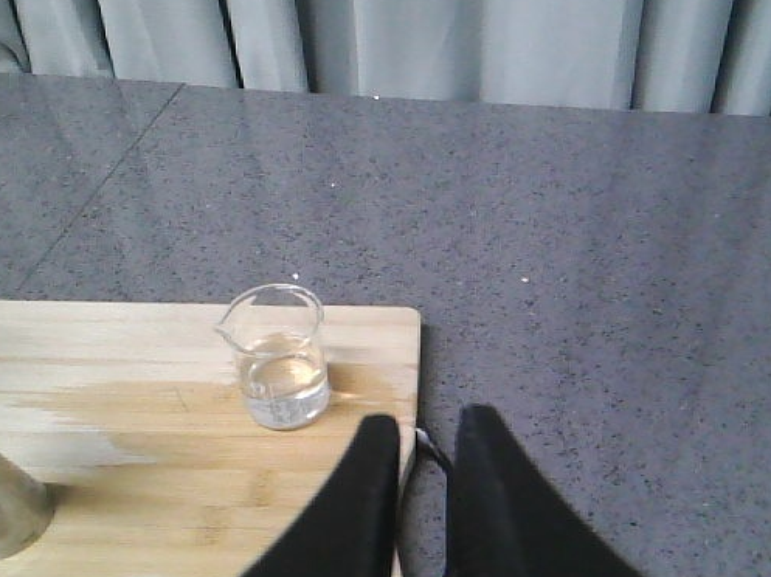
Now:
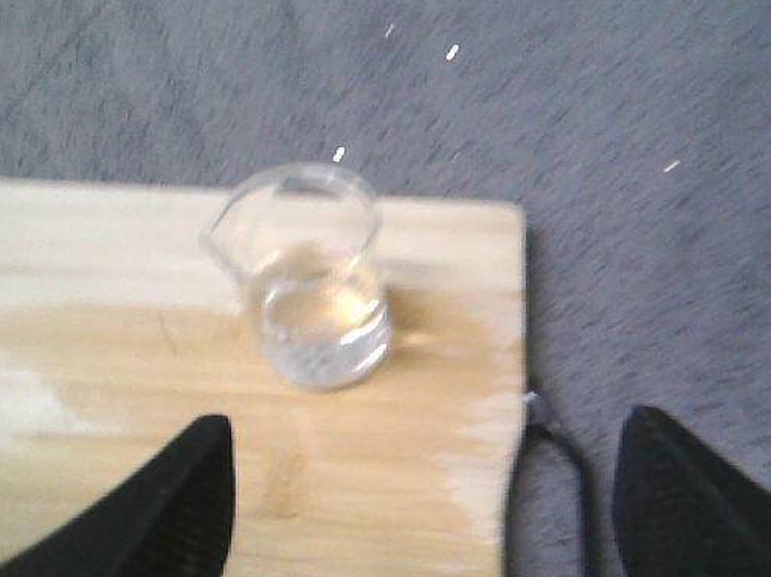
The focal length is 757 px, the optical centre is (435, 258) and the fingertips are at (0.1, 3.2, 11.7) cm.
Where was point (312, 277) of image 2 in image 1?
[281, 355]
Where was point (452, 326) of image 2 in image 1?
[370, 386]
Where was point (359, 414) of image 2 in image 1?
[308, 443]
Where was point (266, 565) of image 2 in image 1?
[250, 532]
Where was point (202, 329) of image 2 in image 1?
[204, 395]
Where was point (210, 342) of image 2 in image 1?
[210, 402]
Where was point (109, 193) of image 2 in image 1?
[134, 307]
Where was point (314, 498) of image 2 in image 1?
[280, 494]
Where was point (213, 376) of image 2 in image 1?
[212, 424]
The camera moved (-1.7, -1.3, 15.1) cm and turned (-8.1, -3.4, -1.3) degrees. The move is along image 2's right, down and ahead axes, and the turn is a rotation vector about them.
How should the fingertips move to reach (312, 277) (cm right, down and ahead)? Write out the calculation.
In image 1: (281, 355)
Lens distortion: small
With the camera's turn undone = (281, 355) rotated by (8.1, 3.4, 1.3) degrees = (327, 244)
Disparity in y = 244 − 277 = -33 px
Pixels from centre = 244 − 258 = -14 px
Depth = (focal length × move down − pixels from centre × move ahead) ÷ disparity = (757 × (-1.3) − (-14) × 15.1) ÷ (-33) = (-984.1 − (-211.4)) ÷ (-33) = -772.7 ÷ (-33) = 23.4 cm
Right of the camera = (x − centre x) × depth ÷ focal length = (312 − 435) × 23.4 ÷ 757 = -3.8 cm
Down from the camera = (y − centre y) × depth ÷ focal length = (277 − 258) × 23.4 ÷ 757 = 0.6 cm
From the fingertips = (right, down, depth) − fingertips = (-3.8, 0.6, 23.4) − (0.1, 3.2, 11.7) = (-3.9, -2.6, 11.7) cm
If I closed now, would that point be between the fingertips? no
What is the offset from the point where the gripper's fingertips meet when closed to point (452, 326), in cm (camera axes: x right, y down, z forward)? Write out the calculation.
In image 1: (370, 386)
Lens distortion: small
With the camera's turn undone = (370, 386) rotated by (8.1, 3.4, 1.3) degrees = (414, 277)
Disparity in y = 277 − 326 = -49 px
Pixels from centre = 277 − 258 = 19 px
Depth = (focal length × move down − pixels from centre × move ahead) ÷ disparity = (757 × (-1.3) − 19 × 15.1) ÷ (-49) = (-984.1 − 286.9) ÷ (-49) = -1271 ÷ (-49) = 25.9 cm
Right of the camera = (x − centre x) × depth ÷ focal length = (452 − 435) × 25.9 ÷ 757 = 0.6 cm
Down from the camera = (y − centre y) × depth ÷ focal length = (326 − 258) × 25.9 ÷ 757 = 2.3 cm
From the fingertips = (right, down, depth) − fingertips = (0.6, 2.3, 25.9) − (0.1, 3.2, 11.7) = (0.5, -0.9, 14.2) cm
If I closed now, would that point be between the fingertips? no
